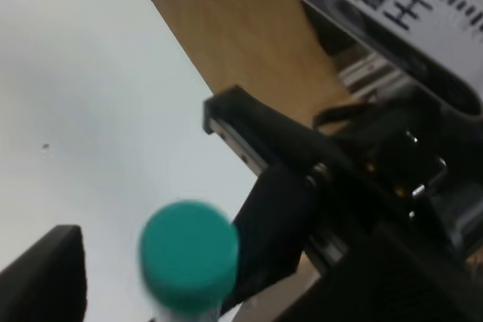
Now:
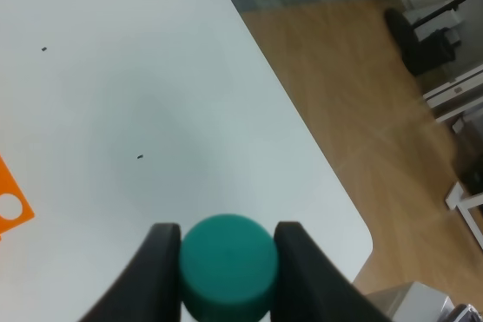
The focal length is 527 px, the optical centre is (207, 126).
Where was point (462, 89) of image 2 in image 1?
[374, 67]
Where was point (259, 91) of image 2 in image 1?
[174, 76]
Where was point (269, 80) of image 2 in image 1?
[184, 64]
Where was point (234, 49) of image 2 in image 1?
[146, 34]
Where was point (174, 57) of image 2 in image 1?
[82, 45]
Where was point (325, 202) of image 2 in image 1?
[244, 182]
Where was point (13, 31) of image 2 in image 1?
out of view
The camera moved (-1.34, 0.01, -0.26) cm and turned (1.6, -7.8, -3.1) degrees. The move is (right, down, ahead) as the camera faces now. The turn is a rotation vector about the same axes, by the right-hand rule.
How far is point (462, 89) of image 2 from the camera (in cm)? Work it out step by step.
In image 1: (374, 67)
Lens distortion: small
Without the rotation = (374, 67) rotated by (-1.6, 7.8, 3.1) degrees = (459, 91)
Parallax in x = 459 - 462 = -3 px, too small to triangulate
Estimated depth ≈ 363.5 cm
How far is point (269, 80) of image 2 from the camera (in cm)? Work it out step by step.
In image 1: (184, 64)
Lens distortion: small
Without the rotation = (184, 64) rotated by (-1.6, 7.8, 3.1) degrees = (259, 79)
Parallax in x = 259 - 269 = -10 px
Pixels from centre = 259 - 207 = 52 px
Depth = (focal length × move right - pixels from centre × move ahead) / parallax = (527 × (-1.34) - 52 × (-0.26)) / (-10) = (-706.18 - (-13.52)) / (-10) = -692.66 / (-10) = 69.3 cm
